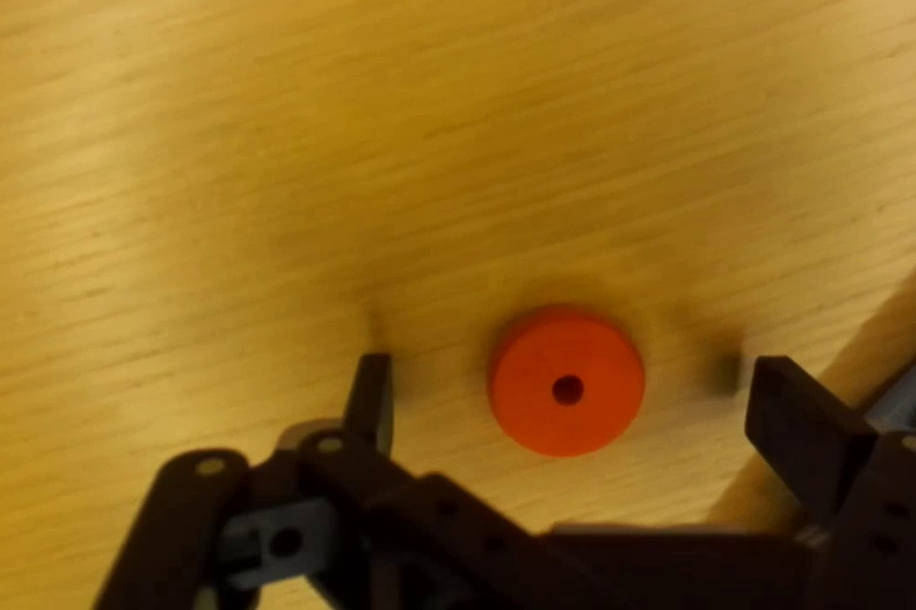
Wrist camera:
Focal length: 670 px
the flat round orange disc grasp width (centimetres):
4
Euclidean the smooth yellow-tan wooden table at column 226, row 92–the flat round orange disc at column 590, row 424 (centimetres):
11
